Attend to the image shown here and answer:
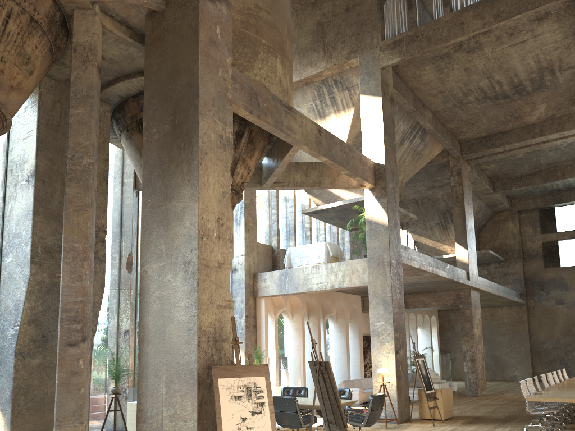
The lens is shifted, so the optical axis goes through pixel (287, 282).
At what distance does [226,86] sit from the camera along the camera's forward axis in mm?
6569

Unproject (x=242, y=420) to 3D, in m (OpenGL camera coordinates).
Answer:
(-0.50, -1.51, -5.42)

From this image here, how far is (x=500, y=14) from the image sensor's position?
1090 cm

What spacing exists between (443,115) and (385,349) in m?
9.03

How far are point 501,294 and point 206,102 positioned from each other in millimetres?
18080

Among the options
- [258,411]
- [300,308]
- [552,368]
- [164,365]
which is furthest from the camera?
[552,368]

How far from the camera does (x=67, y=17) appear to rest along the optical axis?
6855 mm

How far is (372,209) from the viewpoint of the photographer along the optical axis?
12.3m

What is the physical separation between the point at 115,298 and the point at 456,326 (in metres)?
23.8

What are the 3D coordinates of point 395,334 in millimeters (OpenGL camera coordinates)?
(2552, -1229, -11653)

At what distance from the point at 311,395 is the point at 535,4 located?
1241 centimetres

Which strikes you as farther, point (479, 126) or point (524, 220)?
point (524, 220)

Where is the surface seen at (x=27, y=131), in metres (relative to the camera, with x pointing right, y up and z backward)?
(-4.36, 2.53, -8.27)

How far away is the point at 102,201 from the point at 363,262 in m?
6.57

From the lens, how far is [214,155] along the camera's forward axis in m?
6.26

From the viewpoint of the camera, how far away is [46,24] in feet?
21.4

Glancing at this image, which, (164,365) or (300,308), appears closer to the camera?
(164,365)

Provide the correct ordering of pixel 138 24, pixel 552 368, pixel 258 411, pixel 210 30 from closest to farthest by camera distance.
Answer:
pixel 258 411 < pixel 210 30 < pixel 138 24 < pixel 552 368

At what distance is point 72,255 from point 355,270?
7.97 m

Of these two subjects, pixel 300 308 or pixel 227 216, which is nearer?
pixel 227 216

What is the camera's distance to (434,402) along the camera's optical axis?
11.8m

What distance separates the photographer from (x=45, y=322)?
8060mm

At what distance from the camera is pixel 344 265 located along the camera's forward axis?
13015 mm
